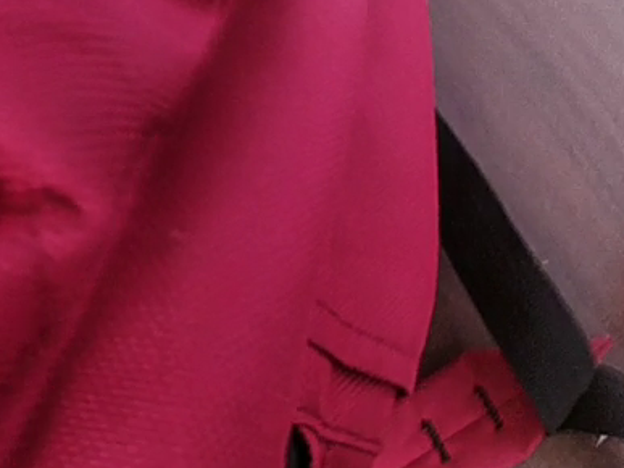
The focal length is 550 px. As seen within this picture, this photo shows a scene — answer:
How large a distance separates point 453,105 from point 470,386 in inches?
4.10

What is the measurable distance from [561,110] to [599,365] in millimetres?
102

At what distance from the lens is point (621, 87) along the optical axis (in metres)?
0.21

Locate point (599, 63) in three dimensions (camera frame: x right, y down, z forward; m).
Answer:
(0.130, -0.074, 0.215)

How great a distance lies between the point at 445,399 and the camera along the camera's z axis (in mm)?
176

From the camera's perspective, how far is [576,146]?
0.20 metres

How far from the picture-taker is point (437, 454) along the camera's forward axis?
17.1 cm

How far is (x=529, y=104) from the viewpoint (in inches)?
8.15

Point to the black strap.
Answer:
[520,312]

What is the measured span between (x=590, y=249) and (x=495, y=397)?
7.2 centimetres

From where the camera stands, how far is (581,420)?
177mm

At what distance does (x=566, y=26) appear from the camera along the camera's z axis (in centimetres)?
21.7

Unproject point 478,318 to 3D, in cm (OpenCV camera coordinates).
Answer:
(6.0, 3.0, 18.8)

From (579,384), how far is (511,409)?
0.03m

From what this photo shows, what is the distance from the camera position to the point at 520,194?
0.20 metres
